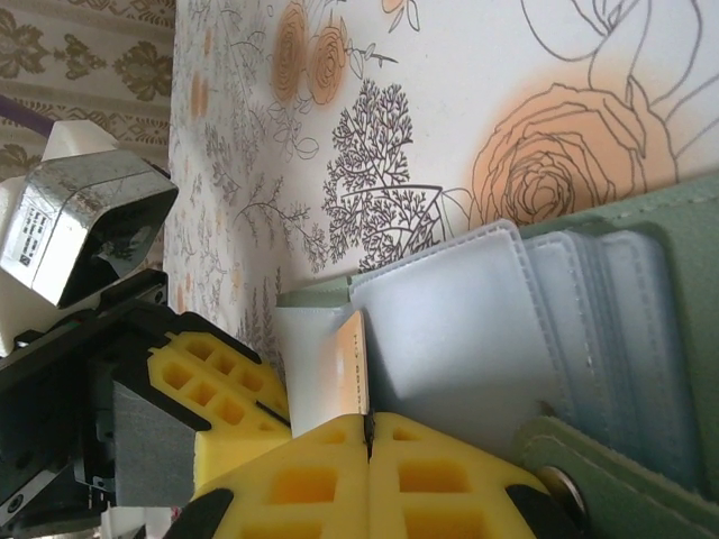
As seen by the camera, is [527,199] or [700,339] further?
[527,199]

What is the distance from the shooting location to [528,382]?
0.08 metres

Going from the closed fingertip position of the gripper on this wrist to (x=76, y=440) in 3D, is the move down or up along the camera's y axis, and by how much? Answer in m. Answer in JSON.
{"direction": "down", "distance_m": 0.029}

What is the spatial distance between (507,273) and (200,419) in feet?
0.39

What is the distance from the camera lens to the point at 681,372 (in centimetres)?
6.0

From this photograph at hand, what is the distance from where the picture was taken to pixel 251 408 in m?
0.16

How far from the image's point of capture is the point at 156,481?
15.4 cm

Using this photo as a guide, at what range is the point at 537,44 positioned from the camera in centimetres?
8.0

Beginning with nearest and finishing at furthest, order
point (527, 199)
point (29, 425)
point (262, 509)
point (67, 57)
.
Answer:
point (262, 509), point (527, 199), point (29, 425), point (67, 57)

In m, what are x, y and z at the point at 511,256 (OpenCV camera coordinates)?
(0.027, -0.002, 0.078)

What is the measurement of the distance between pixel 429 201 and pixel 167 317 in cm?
12.6

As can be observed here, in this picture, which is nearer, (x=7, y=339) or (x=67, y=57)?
(x=7, y=339)

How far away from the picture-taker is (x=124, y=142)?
0.55 metres

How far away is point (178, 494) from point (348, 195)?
0.12m

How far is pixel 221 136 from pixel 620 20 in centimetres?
25.9

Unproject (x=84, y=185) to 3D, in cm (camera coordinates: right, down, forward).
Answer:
(-7.8, -2.3, 12.1)

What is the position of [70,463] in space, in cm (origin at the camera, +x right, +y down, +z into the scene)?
(-11.2, 7.4, 16.6)

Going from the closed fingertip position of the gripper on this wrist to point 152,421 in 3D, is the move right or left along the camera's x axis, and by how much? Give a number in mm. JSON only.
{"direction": "left", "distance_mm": 72}

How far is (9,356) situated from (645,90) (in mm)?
181

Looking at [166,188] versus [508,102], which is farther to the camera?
[166,188]

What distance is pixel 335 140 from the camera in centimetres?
14.9

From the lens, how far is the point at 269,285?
8.30 inches

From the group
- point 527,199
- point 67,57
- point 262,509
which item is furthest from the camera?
point 67,57

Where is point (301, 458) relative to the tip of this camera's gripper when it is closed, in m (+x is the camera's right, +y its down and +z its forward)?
(-0.011, -0.005, -0.022)

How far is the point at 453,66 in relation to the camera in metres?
0.10

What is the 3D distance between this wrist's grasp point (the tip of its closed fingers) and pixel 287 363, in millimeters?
79
